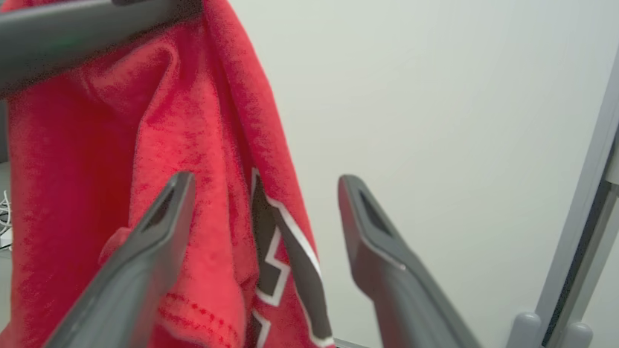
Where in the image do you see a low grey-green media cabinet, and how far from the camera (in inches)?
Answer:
Not in this picture.
How far away from the viewer does the surface at <227, 91> sit in inches? Roughly is fine.
Answer:
4 in.
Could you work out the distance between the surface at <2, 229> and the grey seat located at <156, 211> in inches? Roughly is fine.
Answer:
Not in this picture.
Give the pixel coordinates of the jersey.
Answer:
<94, 146>
